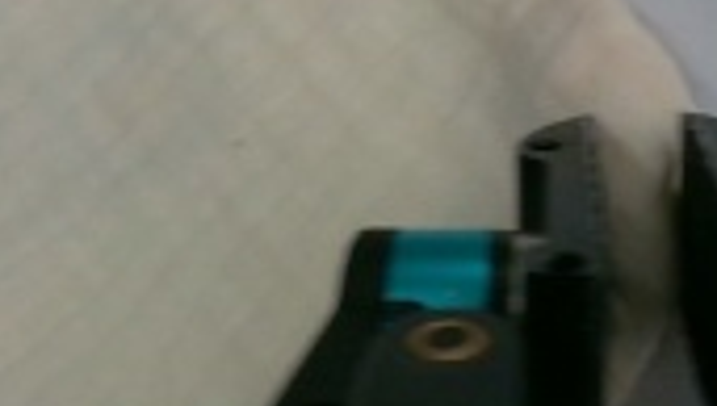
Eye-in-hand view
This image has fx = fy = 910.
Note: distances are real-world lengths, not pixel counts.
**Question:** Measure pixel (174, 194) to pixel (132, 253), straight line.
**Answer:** 10 millimetres

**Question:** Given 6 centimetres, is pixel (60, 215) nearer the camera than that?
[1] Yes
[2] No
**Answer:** 2

